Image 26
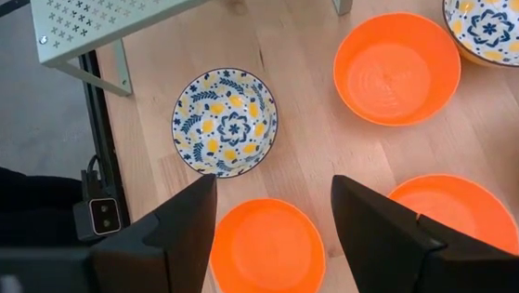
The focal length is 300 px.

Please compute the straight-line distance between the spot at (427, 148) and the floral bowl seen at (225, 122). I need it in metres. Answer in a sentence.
I get 0.235 meters.
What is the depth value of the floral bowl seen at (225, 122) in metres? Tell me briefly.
Somewhere near 0.382 meters.
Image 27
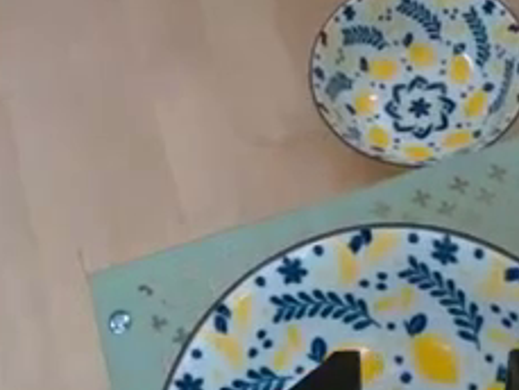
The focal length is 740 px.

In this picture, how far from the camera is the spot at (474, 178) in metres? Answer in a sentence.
I'd estimate 0.287 meters.
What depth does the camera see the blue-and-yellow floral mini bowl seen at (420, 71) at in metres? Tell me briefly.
Looks like 0.453 meters.
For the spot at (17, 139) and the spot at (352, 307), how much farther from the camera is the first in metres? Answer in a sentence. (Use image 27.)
My estimate is 0.288 meters.
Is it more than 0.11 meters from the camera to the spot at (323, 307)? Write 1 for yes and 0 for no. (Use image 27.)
1
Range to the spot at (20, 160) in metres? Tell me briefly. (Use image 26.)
About 1.507 meters from the camera.
